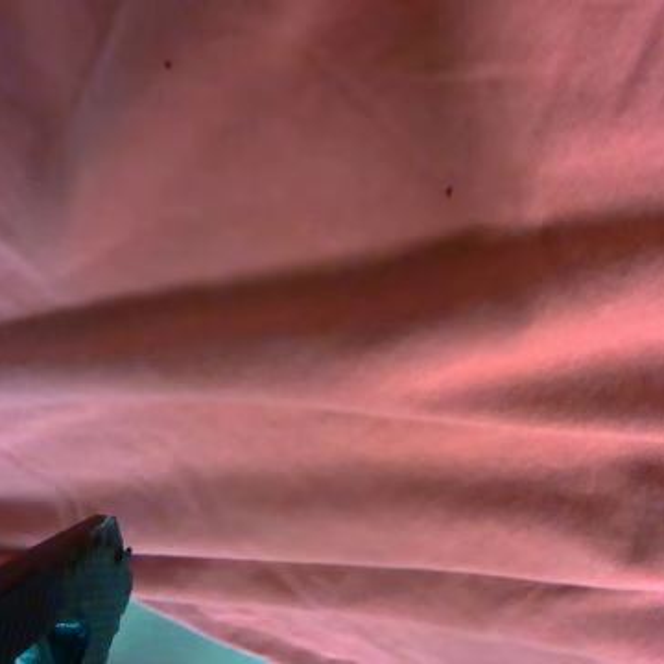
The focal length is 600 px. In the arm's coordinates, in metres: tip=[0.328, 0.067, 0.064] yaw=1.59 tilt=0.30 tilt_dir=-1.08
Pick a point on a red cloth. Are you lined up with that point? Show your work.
Red cloth: at (428, 294)
Where the gripper would land: (481, 319)
Error right in the image ≈ -0.014 m
Error up in the image ≈ 0.005 m
Image right, in the arm's axes = (cos(yaw), sin(yaw)) = (cos(1.59), sin(1.59)) = (-0.019, 1.000)
Image up, in the arm's axes = (-sin(yaw), cos(yaw)) = (-1.000, -0.019)
Move = error right × image right + error up × image up = -0.014 × (-0.019, 1.000) + 0.005 × (-1.000, -0.019) = (-0.005, -0.014) m
New position = tip + move = (0.328, 0.067) + (-0.005, -0.014) = (0.323, 0.053) m
Length of the move = √((-0.005)² + (-0.014)²) = 0.015 m
Lined up (within 0.02 m)? 0.015 < 0.02, so yes
